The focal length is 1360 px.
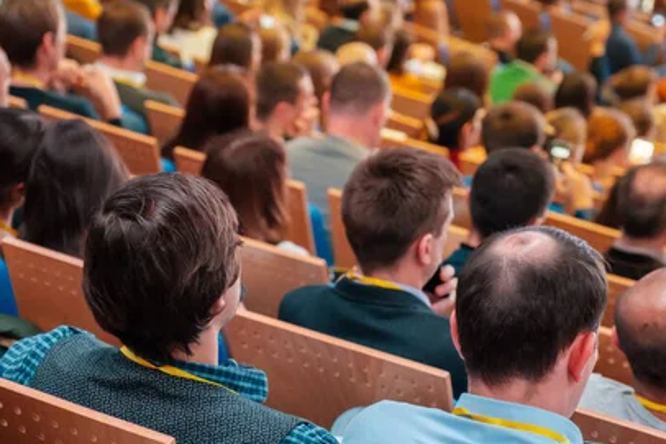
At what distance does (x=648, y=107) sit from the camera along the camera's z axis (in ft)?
21.7

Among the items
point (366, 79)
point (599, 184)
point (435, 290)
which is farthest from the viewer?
point (599, 184)

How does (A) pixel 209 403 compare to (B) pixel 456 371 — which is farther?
(B) pixel 456 371

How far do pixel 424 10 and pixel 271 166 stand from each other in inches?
262

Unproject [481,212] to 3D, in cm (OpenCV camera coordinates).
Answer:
(40, -3, 369)

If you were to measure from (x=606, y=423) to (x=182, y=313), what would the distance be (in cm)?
82

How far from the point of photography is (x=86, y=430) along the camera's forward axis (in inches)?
74.3

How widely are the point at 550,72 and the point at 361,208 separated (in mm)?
5613

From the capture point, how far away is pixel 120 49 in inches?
224

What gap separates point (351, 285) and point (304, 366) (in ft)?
1.21

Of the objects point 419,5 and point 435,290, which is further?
point 419,5

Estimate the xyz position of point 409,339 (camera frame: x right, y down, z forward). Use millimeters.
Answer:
(161, 250, 2895)

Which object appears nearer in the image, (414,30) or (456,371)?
(456,371)

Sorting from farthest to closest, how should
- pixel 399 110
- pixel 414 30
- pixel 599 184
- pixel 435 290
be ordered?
pixel 414 30
pixel 399 110
pixel 599 184
pixel 435 290

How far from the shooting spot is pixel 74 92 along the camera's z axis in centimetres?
524

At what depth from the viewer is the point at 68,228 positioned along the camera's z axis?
126 inches

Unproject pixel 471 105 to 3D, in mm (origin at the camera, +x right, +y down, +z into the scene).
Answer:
(591, -497, 5829)

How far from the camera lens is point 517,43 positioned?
8529 millimetres

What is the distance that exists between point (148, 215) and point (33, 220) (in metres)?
1.15

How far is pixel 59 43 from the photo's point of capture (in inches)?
197

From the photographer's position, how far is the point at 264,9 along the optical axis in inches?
322

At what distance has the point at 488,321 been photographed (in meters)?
2.08

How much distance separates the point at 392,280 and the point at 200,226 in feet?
3.50
